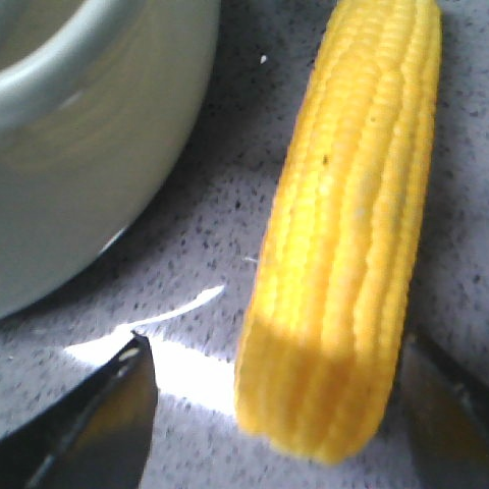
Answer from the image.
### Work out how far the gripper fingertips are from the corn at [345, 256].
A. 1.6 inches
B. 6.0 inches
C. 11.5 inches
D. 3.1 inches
A.

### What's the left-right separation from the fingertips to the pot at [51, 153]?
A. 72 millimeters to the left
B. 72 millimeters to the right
A.

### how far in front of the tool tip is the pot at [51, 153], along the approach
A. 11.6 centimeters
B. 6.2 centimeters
B.

